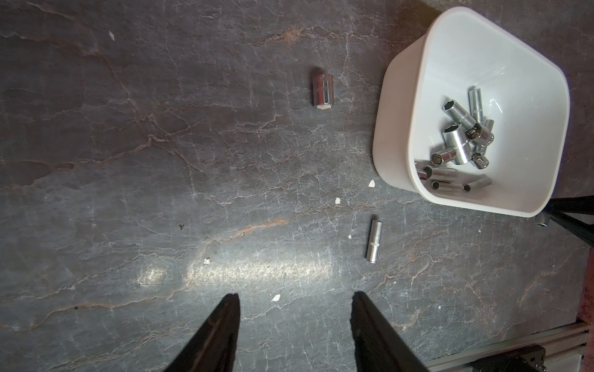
Pixel (419, 354) lies at roughly 12 inches from the camera.
The camera is separated from pixel (356, 26) by 9 inches.
From the lens, pixel (481, 248) is about 13 inches away.
The distance from the camera to pixel (158, 192) comes out to 7 inches.
The image puts pixel (380, 192) at a depth of 10 inches.
